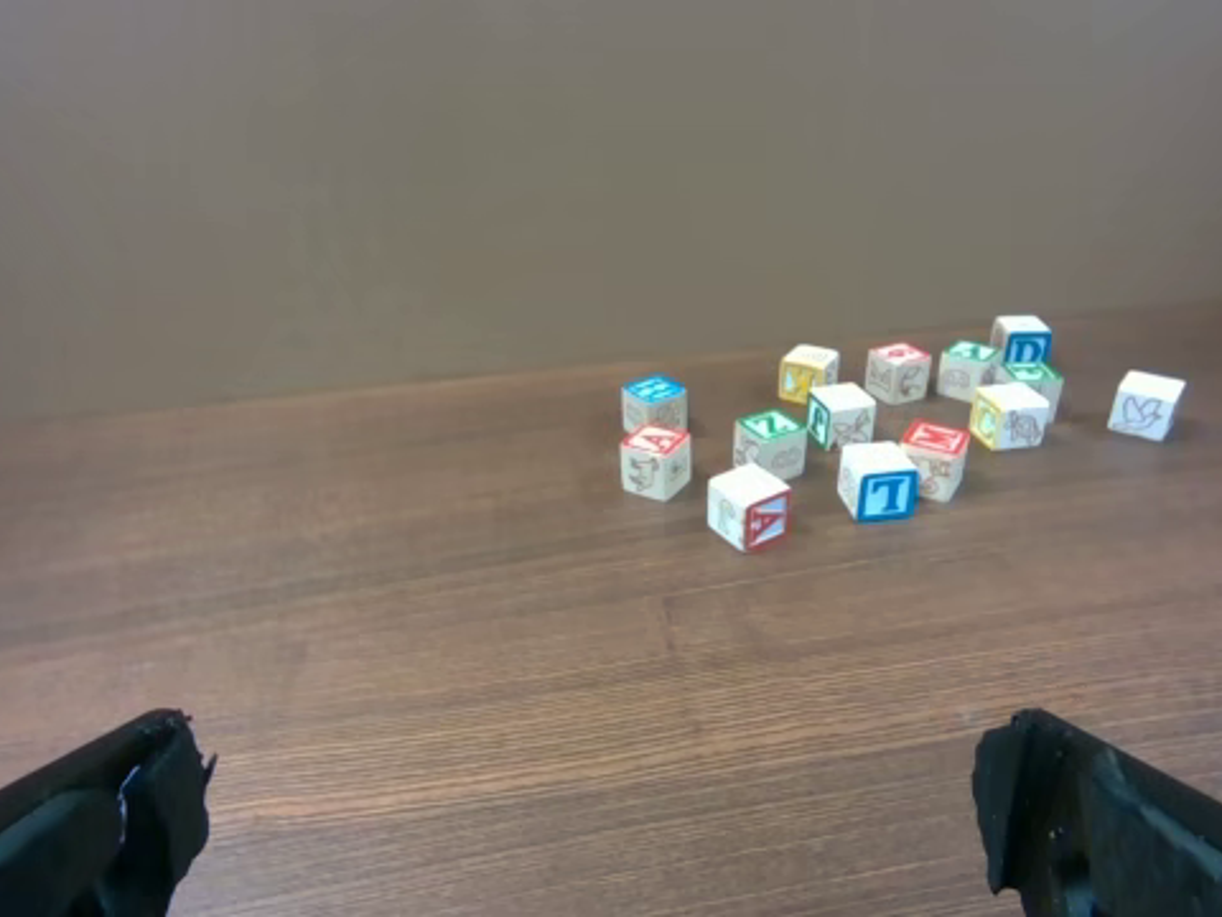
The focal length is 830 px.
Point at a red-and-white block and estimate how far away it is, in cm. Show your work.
Pixel: (935, 444)
Endpoints: (922, 497), (940, 426)
Apparent span = √((940 − 922)² + (497 − 426)²) = 73 px
Physical span ≈ 4.0 cm
Distance from the camera = focal length × physical span ÷ apparent span = 830 × 4.0 ÷ 73 = 45.5 cm
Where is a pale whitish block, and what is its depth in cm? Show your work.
Pixel: (1149, 393)
Endpoints: (1137, 434), (1155, 376)
Apparent span = √((1155 − 1137)² + (434 − 376)²) = 61 px
Physical span ≈ 3.6 cm
Distance from the camera = focal length × physical span ÷ apparent span = 830 × 3.6 ÷ 61 = 49.0 cm
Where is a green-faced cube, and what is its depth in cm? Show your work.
Pixel: (770, 436)
Endpoints: (737, 439), (805, 447)
Apparent span = √((805 − 737)² + (447 − 439)²) = 68 px
Physical span ≈ 3.8 cm
Distance from the camera = focal length × physical span ÷ apparent span = 830 × 3.8 ÷ 68 = 46.4 cm
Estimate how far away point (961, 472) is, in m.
0.466
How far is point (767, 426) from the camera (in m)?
0.464
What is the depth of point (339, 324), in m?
0.588
